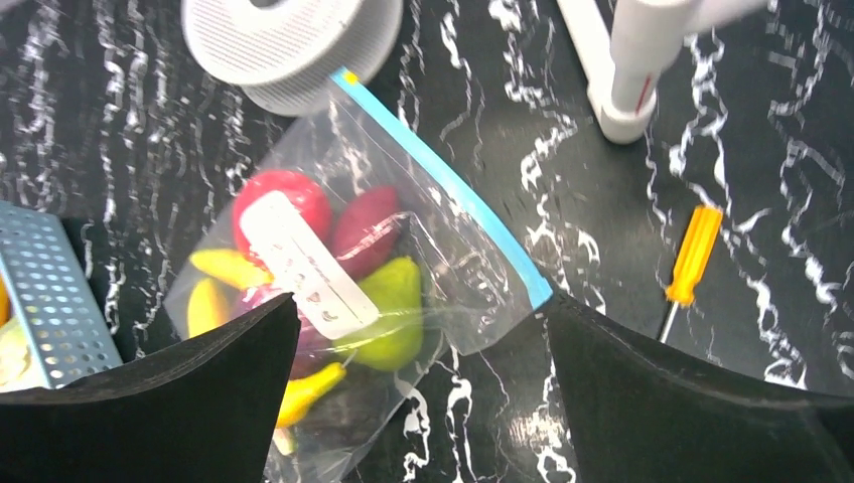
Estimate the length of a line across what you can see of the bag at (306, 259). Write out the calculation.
Physical span ≈ 20.2 cm
Endpoints: (244, 187), (415, 384)
Span in the image = √((415 - 244)² + (384 - 187)²) = 261 px
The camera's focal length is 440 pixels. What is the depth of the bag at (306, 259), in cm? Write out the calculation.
Distance = focal length × physical span / span in the image = 440 × 20.2 / 261 = 34.1 cm
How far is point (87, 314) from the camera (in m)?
0.46
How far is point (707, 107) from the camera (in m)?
0.32
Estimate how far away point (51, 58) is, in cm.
57.7
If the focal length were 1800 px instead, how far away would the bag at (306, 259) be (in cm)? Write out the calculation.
Distance = focal length × physical span / span in the image = 1800 × 20.2 / 261 = 139.3 cm
